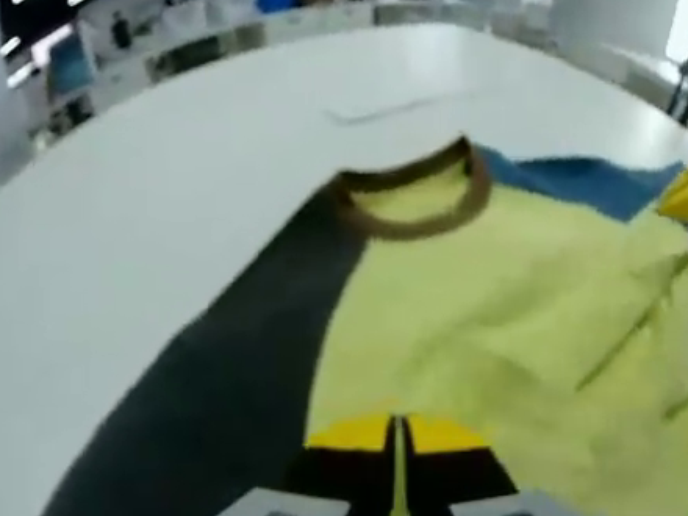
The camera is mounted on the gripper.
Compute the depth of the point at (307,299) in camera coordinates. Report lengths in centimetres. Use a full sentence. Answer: From the viewpoint of this photo, the point at (307,299) is 18.7 cm away.
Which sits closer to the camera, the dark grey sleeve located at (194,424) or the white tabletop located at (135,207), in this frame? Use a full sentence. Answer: Of the dark grey sleeve located at (194,424) and the white tabletop located at (135,207), the camera is closer to the dark grey sleeve.
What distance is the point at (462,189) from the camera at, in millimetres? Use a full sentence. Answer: The point at (462,189) appears at a camera distance of 242 mm.
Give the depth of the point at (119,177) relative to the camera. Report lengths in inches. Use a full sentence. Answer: From the viewpoint of this photo, the point at (119,177) is 13.5 in away.
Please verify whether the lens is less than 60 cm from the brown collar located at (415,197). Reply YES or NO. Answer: YES
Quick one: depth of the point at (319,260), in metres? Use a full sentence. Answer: The estimated depth of the point at (319,260) from the camera is 0.203 m.
